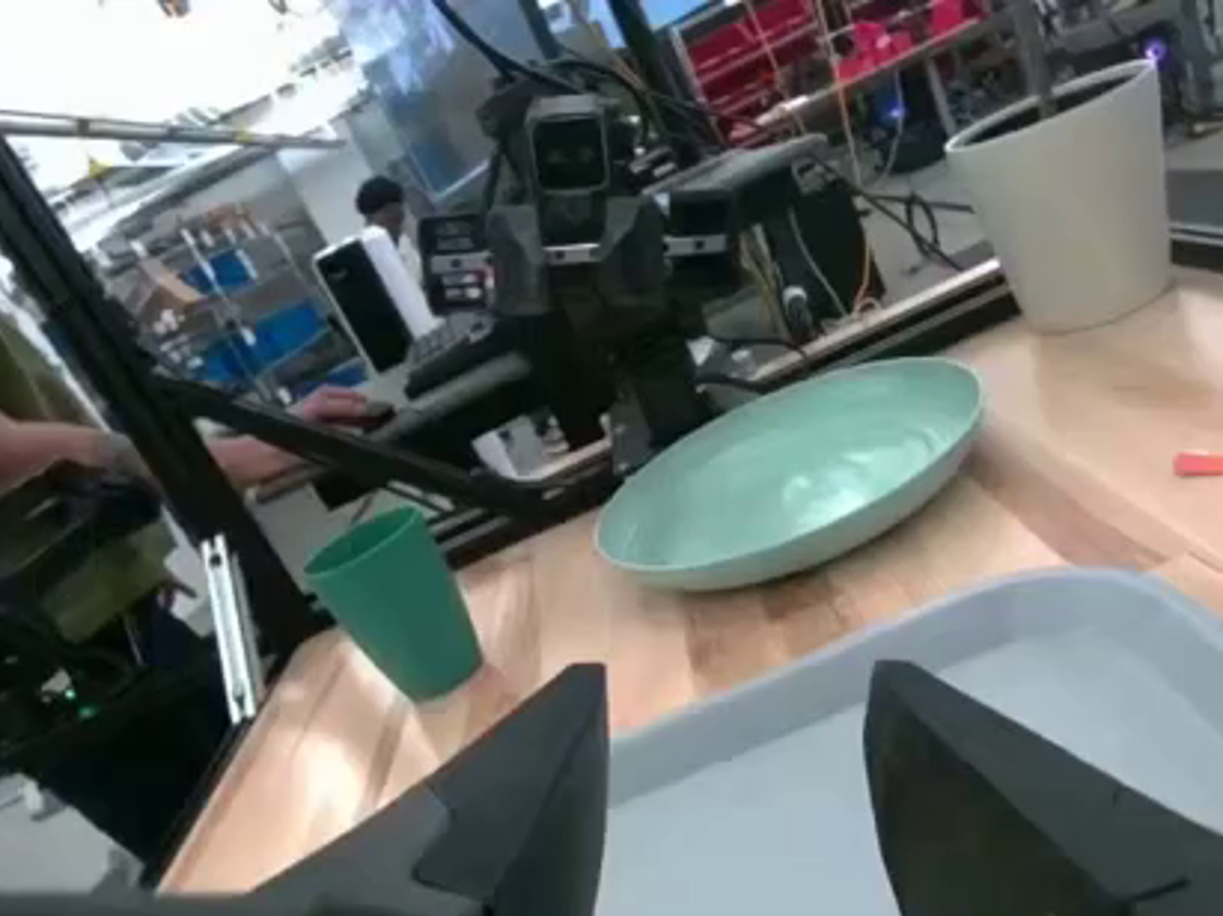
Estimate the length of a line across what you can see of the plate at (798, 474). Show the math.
Real size ~ 23.6 cm
Edge pixels: (617, 567), (976, 387)
Size in the image = sqrt((976 - 617)**2 + (567 - 387)**2) = 402 px
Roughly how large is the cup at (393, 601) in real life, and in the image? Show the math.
Real size ~ 11.4 cm
Edge pixels: (355, 530), (442, 692)
Size in the image = sqrt((442 - 355)**2 + (692 - 530)**2) = 184 px
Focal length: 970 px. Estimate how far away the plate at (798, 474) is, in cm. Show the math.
Distance = focal length * real size / size in the image = 970 * 23.6 / 402 = 56.9 cm
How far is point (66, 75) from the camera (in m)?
4.32
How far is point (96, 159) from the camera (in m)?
4.37
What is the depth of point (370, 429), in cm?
116.2
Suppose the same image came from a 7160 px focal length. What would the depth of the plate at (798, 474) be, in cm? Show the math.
Distance = focal length * real size / size in the image = 7160 * 23.6 / 402 = 420.3 cm
